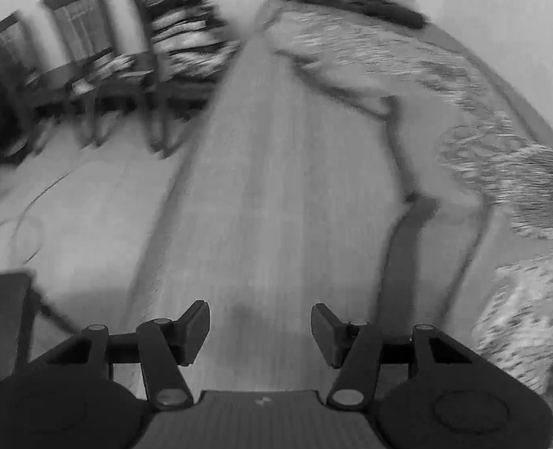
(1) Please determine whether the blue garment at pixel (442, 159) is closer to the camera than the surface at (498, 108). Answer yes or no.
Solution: Yes
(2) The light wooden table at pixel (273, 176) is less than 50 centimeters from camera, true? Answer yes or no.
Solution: Yes
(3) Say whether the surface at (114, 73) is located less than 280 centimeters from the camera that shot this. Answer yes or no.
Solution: Yes
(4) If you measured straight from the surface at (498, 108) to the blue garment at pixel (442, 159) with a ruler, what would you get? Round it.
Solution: 39 centimeters
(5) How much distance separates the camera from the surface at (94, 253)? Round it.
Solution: 108 centimeters
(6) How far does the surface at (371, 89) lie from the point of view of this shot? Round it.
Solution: 39 centimeters
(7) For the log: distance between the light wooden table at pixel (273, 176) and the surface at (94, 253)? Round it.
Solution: 110 centimeters
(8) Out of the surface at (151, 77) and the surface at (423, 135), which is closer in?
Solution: The surface at (423, 135)
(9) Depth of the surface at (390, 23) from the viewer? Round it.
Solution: 93 centimeters
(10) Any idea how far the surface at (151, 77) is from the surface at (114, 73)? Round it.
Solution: 23 centimeters
